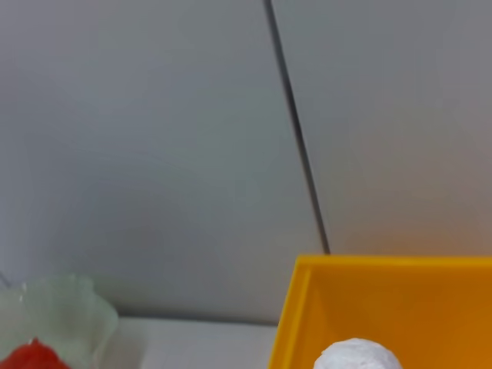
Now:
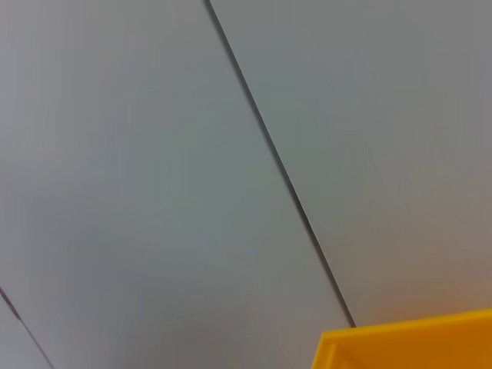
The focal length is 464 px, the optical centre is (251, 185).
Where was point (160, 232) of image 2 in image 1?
[111, 113]
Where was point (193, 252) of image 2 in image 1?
[152, 142]
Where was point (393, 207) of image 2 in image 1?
[407, 127]
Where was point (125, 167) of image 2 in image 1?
[67, 25]
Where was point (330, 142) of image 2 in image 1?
[352, 37]
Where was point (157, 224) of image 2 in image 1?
[108, 103]
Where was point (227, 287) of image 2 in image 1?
[190, 184]
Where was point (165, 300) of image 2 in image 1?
[114, 187]
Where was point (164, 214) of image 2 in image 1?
[119, 93]
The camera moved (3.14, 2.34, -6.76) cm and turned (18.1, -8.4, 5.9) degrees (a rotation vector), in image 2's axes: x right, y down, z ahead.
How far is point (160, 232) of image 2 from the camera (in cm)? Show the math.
In image 1: (111, 113)
Lens distortion: small
With the camera's turn undone = (111, 113) rotated by (-18.1, 8.4, -5.9) degrees = (183, 272)
Shift in y = 272 - 232 = 40 px
Pixels from centre = 272 - 185 = 87 px
Depth = (focal length * move down - pixels from centre * move ahead) / shift = (464 * 2.34 - 87 * (-6.76)) / 40 = (1085.76 - (-588.12)) / 40 = 1673.88 / 40 = 41.8 cm
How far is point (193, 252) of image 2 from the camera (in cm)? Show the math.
In image 1: (152, 142)
Lens distortion: small
With the camera's turn undone = (152, 142) rotated by (-18.1, 8.4, -5.9) degrees = (224, 297)
Shift in y = 297 - 252 = 45 px
Pixels from centre = 297 - 185 = 112 px
Depth = (focal length * move down - pixels from centre * move ahead) / shift = (464 * 2.34 - 112 * (-6.76)) / 45 = (1085.76 - (-757.12)) / 45 = 1842.88 / 45 = 41.0 cm
